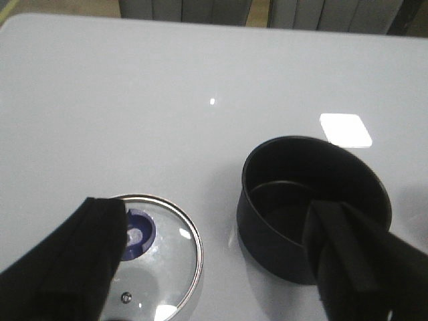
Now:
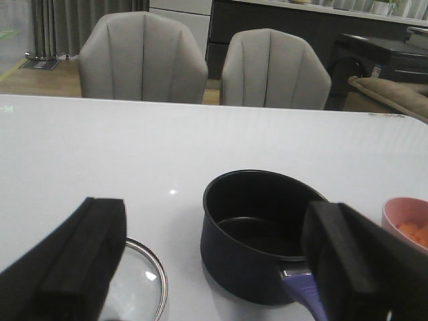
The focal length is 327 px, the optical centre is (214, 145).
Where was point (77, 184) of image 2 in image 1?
[116, 133]
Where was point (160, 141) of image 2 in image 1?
[199, 81]
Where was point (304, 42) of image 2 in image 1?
out of view
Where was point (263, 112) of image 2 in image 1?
[318, 40]
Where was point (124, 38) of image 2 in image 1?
out of view
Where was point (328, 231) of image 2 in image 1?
on the gripper
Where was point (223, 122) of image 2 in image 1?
[270, 54]
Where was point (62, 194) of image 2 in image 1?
[102, 146]
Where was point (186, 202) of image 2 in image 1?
[224, 159]
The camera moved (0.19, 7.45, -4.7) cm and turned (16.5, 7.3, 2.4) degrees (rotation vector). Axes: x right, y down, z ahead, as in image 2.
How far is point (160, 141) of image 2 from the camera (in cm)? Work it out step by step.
Match in image 1: (199, 81)
Lens distortion: small
Corrected for the turn = (199, 81) rotated by (-16.5, -7.3, -2.4) degrees = (156, 178)
Disparity in y = 178 − 141 = 37 px
Pixels from centre = 178 − 145 = 33 px
Depth = (focal length × move down − pixels from centre × move ahead) / disparity = (327 × 7.45 − 33 × (-4.7)) / 37 = (2436.15 − (-155.1)) / 37 = 2591.25 / 37 = 70.0 cm
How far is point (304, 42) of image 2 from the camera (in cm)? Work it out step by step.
Match in image 1: out of view, so can't triangulate
Estimated depth ≈ 142.9 cm
